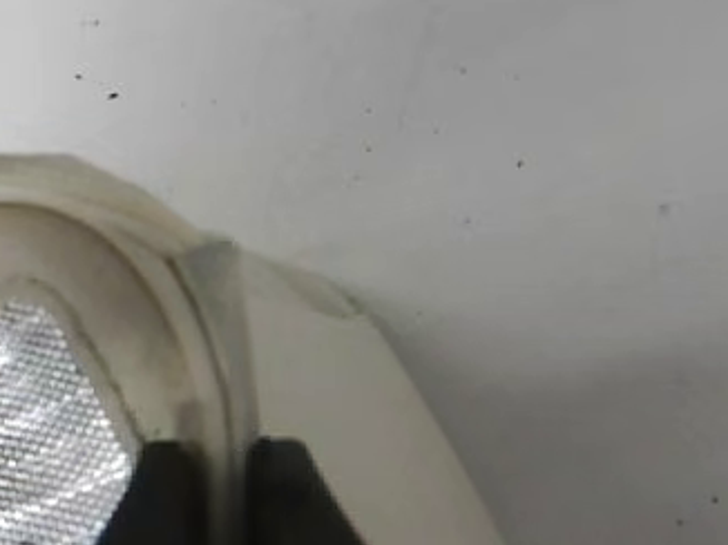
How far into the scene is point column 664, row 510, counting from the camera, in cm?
21.9 cm.
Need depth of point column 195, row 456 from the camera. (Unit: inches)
4.4 in.
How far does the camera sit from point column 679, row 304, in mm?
220 mm.
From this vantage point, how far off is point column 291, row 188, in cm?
24.0 cm.
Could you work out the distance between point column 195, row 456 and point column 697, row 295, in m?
0.134 m.
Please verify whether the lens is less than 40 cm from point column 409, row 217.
Yes.
